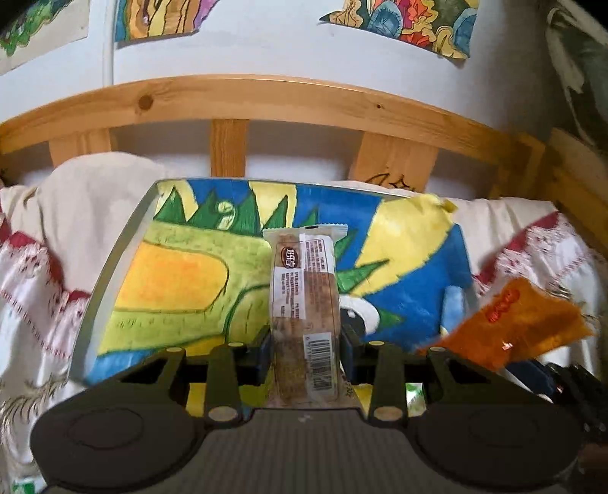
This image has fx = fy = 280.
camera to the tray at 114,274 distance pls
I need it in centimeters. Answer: 24 centimeters.
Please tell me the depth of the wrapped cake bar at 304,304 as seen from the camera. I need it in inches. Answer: 6 inches.
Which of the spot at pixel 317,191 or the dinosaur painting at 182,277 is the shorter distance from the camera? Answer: The dinosaur painting at 182,277.
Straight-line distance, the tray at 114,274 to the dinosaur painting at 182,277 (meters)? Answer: 0.08 meters.
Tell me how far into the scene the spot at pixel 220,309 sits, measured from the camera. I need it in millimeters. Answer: 245 millimeters.
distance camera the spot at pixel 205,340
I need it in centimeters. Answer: 23 centimeters.
